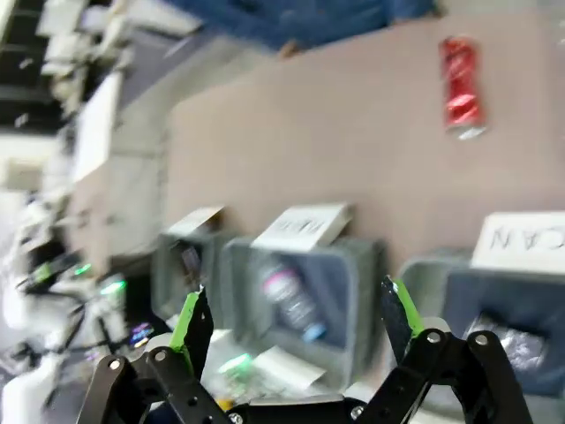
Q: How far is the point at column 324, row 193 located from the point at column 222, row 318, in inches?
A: Approximately 11.7in
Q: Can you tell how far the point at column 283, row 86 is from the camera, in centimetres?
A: Approximately 59.6cm
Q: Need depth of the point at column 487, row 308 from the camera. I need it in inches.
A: Approximately 12.9in
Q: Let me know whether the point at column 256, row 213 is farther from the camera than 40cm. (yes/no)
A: Yes
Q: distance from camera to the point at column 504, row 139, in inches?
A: Approximately 12.1in
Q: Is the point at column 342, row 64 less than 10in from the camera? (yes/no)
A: No
